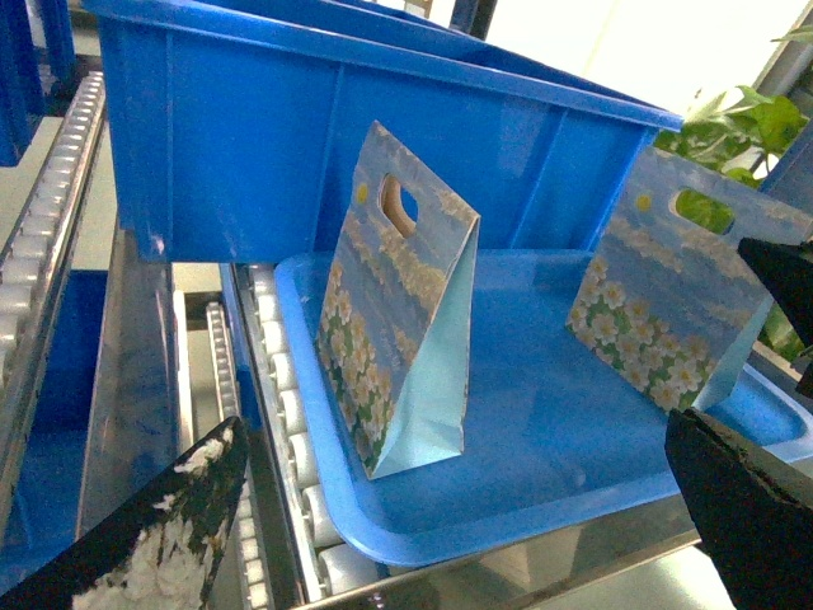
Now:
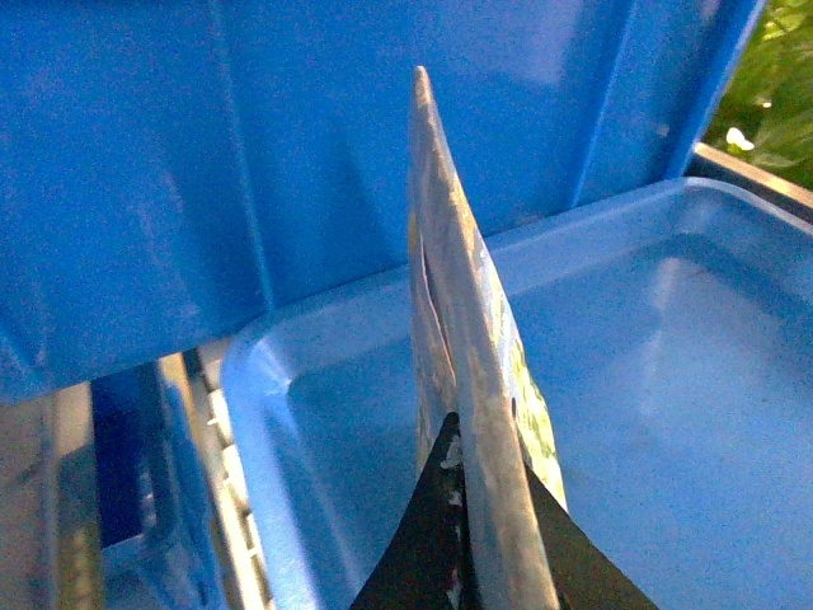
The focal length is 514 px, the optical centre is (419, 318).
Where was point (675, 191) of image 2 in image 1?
[576, 260]
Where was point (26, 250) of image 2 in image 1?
[198, 174]
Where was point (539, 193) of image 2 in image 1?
[487, 237]
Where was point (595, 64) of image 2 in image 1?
[532, 165]
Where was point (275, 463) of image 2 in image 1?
[299, 318]
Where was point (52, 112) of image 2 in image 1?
[245, 110]
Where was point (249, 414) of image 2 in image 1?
[288, 295]
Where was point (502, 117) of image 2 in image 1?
[471, 181]
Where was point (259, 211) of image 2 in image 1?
[320, 192]
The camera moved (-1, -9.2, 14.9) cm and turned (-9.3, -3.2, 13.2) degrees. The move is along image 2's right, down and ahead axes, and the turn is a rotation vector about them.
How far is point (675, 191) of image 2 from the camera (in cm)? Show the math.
Same point in image 1: (576, 260)
Lens distortion: small
Without the rotation = (576, 260) rotated by (9.3, 3.2, -13.2) degrees = (586, 132)
Shift in x = 586 − 675 = -89 px
Pixels from centre = 586 − 419 = 167 px
Depth = (focal length × move right − pixels from centre × move ahead) ÷ shift = (514 × (-1) − 167 × 14.9) ÷ (-89) = (-514 − 2488.3) ÷ (-89) = -3002.3 ÷ (-89) = 33.7 cm
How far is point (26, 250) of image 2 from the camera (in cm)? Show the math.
Same point in image 1: (198, 174)
Lens distortion: small
Without the rotation = (198, 174) rotated by (9.3, 3.2, -13.2) degrees = (183, 139)
Shift in x = 183 − 26 = 157 px
Pixels from centre = 183 − 419 = -236 px
Depth = (focal length × move right − pixels from centre × move ahead) ÷ shift = (514 × (-1) − (-236) × 14.9) ÷ 157 = (-514 − (-3516.4)) ÷ 157 = 3002.4 ÷ 157 = 19.1 cm
